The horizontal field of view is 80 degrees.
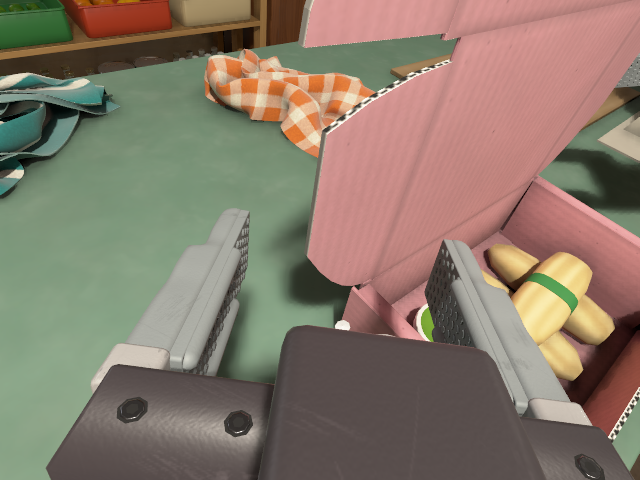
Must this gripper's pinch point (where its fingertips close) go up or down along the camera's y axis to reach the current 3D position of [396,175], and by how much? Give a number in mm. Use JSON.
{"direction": "up", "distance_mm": 37}

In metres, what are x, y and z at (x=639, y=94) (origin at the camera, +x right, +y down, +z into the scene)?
(0.619, -0.282, 0.736)

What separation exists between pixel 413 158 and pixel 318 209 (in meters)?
0.058

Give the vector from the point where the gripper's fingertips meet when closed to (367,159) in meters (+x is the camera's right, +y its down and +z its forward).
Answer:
(0.011, -0.039, 0.000)

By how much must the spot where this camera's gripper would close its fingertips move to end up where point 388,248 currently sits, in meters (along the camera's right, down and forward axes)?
(0.034, 0.000, 0.082)

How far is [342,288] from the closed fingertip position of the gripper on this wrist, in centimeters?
19.0

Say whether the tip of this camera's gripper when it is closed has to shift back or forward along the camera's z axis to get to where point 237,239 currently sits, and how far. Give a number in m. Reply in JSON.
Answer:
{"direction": "back", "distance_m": 0.026}

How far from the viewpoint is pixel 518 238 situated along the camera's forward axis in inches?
15.82

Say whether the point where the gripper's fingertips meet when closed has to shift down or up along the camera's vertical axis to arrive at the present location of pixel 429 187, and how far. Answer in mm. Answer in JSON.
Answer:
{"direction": "up", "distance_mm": 36}

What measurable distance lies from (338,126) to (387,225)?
0.309 feet

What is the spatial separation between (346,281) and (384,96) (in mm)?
121

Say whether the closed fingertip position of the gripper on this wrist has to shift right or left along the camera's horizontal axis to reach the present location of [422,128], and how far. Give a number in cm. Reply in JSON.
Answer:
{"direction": "right", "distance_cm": 3.7}

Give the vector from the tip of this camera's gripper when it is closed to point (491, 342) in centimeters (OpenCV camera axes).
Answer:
(3.8, 2.3, -5.4)

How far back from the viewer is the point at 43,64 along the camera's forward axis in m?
1.784

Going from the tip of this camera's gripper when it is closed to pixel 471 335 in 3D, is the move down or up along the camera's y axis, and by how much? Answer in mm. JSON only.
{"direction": "down", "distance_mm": 22}

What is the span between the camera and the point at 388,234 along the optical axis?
0.225m

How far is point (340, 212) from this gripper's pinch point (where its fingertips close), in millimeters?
23

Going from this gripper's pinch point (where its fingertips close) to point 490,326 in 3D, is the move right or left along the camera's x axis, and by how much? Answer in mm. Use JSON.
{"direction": "right", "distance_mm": 40}

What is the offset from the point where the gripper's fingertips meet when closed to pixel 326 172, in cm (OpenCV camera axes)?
(-0.6, -3.1, -1.3)

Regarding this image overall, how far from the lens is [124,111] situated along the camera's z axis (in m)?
0.491
